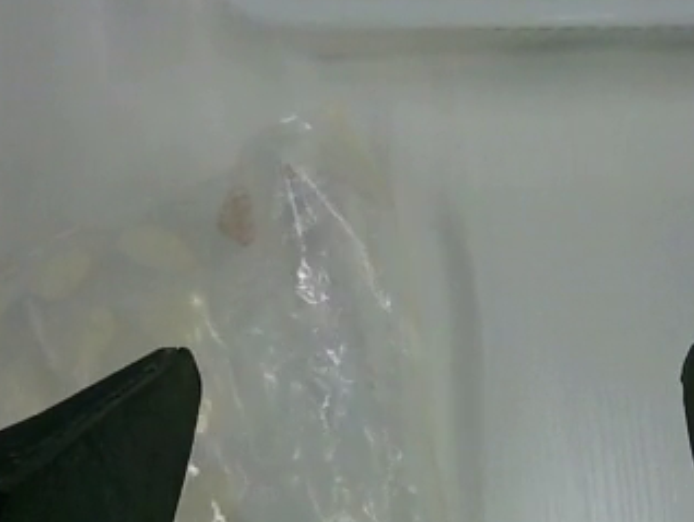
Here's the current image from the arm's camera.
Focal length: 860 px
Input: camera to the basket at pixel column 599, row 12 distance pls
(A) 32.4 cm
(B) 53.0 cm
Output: A
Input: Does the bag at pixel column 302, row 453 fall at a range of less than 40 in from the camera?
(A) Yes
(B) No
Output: A
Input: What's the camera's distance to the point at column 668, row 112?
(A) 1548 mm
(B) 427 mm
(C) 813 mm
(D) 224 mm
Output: B
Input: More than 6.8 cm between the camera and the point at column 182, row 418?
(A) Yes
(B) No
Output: A
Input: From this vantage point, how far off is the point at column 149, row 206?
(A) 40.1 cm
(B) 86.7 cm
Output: A
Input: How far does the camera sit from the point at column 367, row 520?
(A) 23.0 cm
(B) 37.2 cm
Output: B
